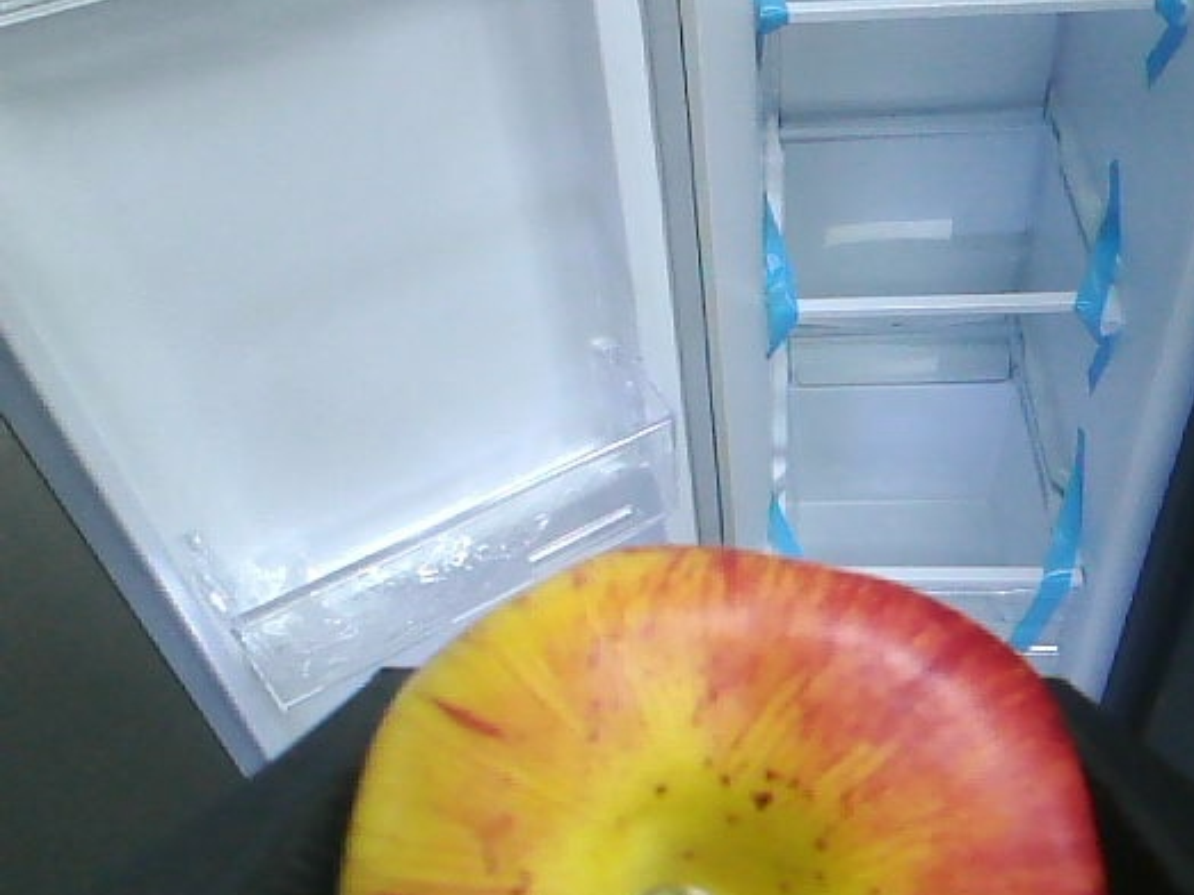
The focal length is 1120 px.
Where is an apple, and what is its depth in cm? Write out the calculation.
Pixel: (727, 761)
Edge pixels: (357, 801), (1087, 801)
Span in the image = 1087 - 357 = 730 px
Real span ≈ 5.8 cm
Distance from the camera = focal length * real span / span in the image = 1120 * 5.8 / 730 = 8.9 cm
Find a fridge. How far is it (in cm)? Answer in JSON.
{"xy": [914, 190], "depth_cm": 126.4}
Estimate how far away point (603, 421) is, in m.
0.736
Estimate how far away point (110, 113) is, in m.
0.478
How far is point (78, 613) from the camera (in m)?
0.590
